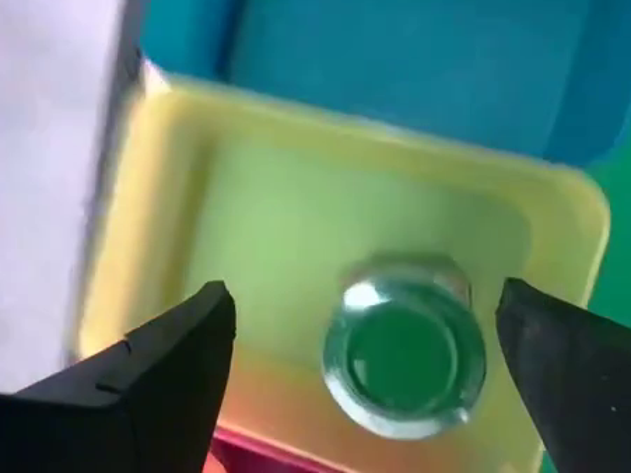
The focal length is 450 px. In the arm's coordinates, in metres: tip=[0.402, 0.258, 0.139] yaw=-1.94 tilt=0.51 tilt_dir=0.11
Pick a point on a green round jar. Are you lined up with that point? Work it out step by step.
Green round jar: at (403, 361)
Spot straight below the gripper: (371, 301)
Gap right in the image ≈ 0.008 m
Gap up in the image ≈ -0.015 m
Image right, in the arm's axes = (cos(yaw), sin(yaw)) = (cos(-1.94), sin(-1.94)) = (-0.361, -0.933)
Image up, in the arm's axes = (-sin(yaw), cos(yaw)) = (0.933, -0.361)
Move = gap right · image right + gap up · image up = 0.008 · (-0.361, -0.933) + (-0.015) · (0.933, -0.361) = (-0.017, -0.002) m
Goal = tip + move = (0.402, 0.258) + (-0.017, -0.002) = (0.385, 0.256) m
Distance to move = √((-0.017)² + (-0.002)²) = 0.017 m
Lined up (within 0.02 m)? 0.017 < 0.02, so yes
